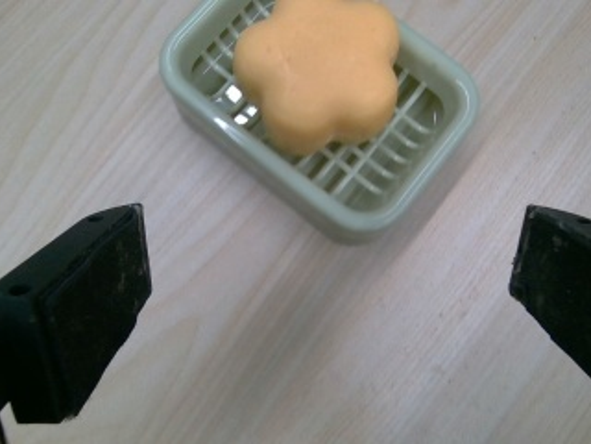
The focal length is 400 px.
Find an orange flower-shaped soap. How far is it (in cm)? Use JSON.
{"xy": [314, 54], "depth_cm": 14.4}
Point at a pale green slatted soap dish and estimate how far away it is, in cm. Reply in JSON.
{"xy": [353, 185], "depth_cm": 17.8}
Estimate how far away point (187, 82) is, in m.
0.165
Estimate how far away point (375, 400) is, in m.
0.173
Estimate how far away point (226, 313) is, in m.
0.179
